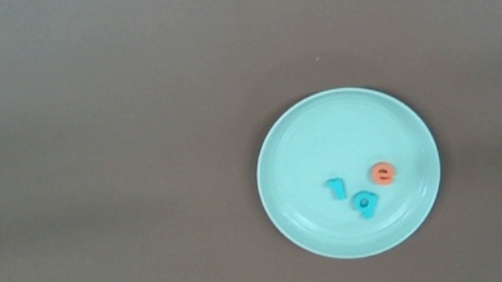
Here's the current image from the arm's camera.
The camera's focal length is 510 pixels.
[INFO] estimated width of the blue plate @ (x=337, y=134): 7.8 in
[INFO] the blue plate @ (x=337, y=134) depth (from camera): 22.0 in
